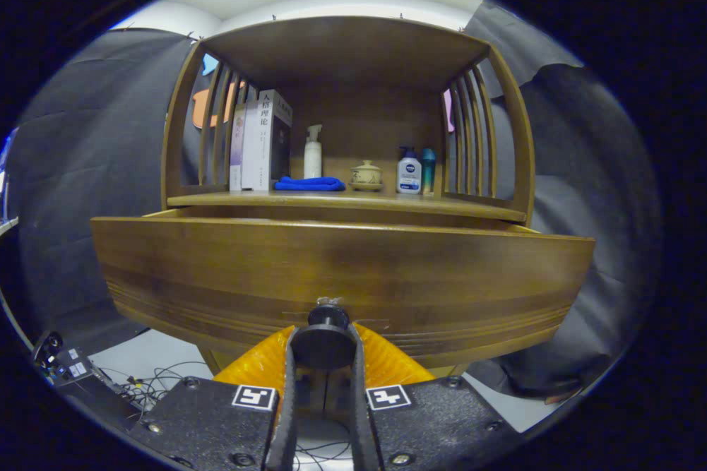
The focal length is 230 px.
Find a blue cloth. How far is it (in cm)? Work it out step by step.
Position in the image: (319, 183)
Edge pixels: (275, 183), (344, 184)
Apparent size = √((344 − 275)² + (184 − 183)²) = 69 px
Physical size ≈ 15.7 cm
Depth = focal length × physical size / apparent size = 230 × 15.7 / 69 = 52.3 cm
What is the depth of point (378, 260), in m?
0.137
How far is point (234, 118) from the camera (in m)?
0.466
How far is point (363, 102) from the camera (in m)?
0.574
